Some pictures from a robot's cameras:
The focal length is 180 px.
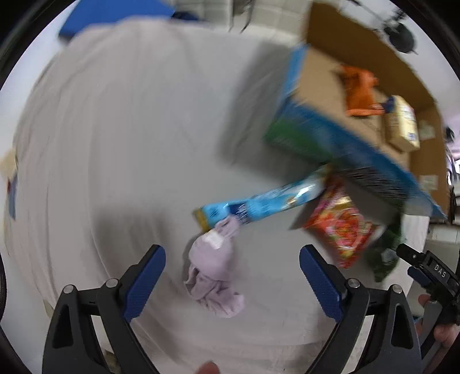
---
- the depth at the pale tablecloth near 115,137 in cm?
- 18.2 cm.
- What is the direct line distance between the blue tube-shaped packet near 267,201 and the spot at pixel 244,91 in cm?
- 14.1 cm.
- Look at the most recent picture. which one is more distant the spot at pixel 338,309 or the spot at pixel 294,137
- The spot at pixel 294,137.
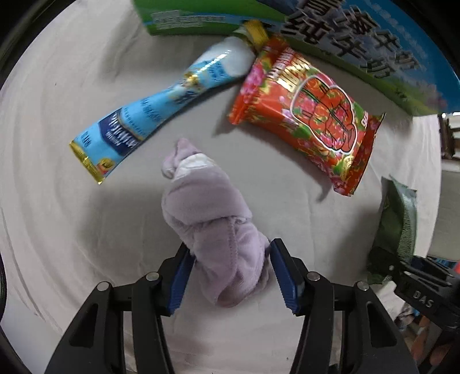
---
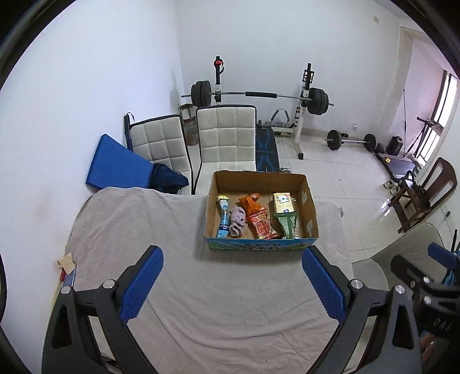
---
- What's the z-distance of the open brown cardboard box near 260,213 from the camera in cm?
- 60.1 cm.
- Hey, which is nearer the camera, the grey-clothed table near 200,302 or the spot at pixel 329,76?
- The grey-clothed table near 200,302.
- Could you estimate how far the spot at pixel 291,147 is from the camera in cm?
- 210.5 cm.
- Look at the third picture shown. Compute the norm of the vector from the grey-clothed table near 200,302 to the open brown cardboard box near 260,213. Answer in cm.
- 35.0 cm.
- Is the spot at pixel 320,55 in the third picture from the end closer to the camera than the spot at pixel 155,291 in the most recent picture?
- Yes.
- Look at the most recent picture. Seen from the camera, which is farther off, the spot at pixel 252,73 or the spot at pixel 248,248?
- The spot at pixel 252,73.
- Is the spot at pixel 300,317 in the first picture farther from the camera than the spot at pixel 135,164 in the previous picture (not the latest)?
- Yes.
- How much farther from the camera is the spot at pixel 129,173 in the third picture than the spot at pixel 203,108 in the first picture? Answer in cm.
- 71.5 cm.
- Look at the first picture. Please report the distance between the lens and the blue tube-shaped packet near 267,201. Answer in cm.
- 17.6 cm.
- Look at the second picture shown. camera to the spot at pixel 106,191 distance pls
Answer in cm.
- 9.9 cm.
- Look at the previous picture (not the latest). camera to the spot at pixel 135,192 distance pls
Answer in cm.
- 10.1 cm.
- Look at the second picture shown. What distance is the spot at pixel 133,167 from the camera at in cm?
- 9.9 cm.
